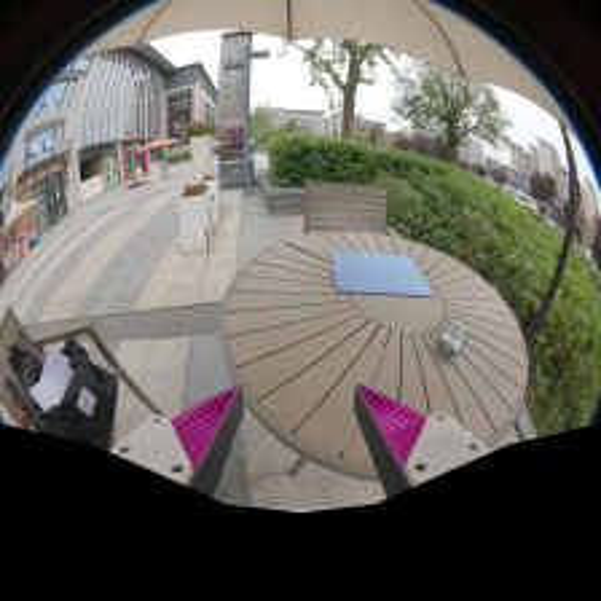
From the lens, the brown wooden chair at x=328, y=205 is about 47.7 inches away.
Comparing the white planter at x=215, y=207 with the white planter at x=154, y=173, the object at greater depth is the white planter at x=154, y=173.
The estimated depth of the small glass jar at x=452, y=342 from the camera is 14.3 inches.
